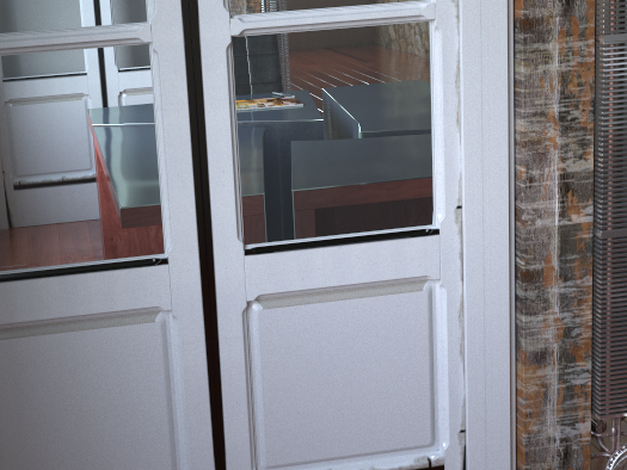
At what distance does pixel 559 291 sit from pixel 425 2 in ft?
2.16

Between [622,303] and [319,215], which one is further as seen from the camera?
[622,303]

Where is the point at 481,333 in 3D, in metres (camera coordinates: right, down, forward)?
(0.34, 0.20, 2.24)

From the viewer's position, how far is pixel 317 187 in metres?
2.09

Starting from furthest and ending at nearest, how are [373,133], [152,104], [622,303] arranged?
[622,303] → [373,133] → [152,104]

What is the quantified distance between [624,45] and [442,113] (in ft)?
1.22

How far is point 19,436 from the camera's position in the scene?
2.07 meters

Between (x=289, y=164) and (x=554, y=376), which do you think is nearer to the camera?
(x=289, y=164)

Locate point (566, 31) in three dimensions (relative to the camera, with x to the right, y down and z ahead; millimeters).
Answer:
(490, -398, 2100)

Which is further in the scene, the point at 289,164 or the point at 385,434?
the point at 385,434

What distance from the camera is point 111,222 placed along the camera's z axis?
2.01 m

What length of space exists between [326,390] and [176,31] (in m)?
0.80

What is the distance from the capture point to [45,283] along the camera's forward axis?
78.3 inches

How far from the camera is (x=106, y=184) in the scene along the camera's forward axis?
1.98 m

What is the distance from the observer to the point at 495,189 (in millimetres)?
2161

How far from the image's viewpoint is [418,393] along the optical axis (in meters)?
2.27

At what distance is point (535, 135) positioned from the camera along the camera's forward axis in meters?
2.14

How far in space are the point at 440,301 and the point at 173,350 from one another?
554 mm

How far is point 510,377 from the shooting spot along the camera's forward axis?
2.30 m

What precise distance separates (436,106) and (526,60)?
0.19 meters

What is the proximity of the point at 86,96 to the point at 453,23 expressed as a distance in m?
0.72

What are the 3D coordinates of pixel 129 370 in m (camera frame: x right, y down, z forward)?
(-0.36, 0.27, 2.09)

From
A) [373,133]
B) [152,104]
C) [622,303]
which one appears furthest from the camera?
[622,303]
